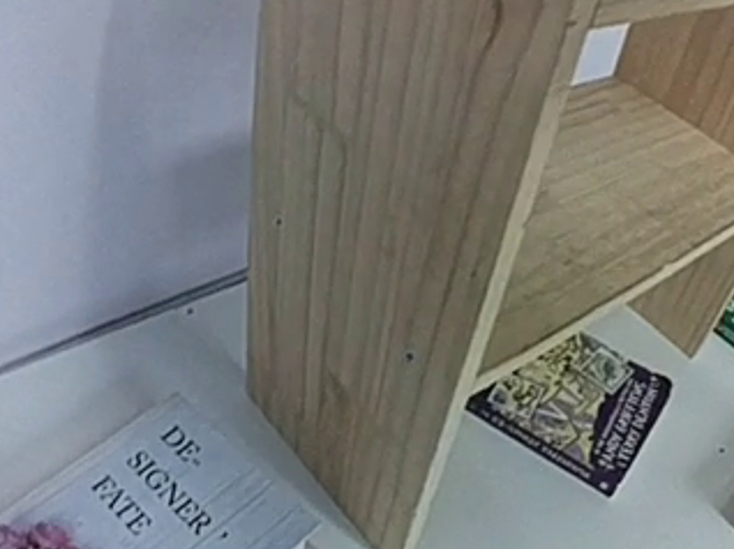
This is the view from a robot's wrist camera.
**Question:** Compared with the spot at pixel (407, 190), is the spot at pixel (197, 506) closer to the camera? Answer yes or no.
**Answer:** no

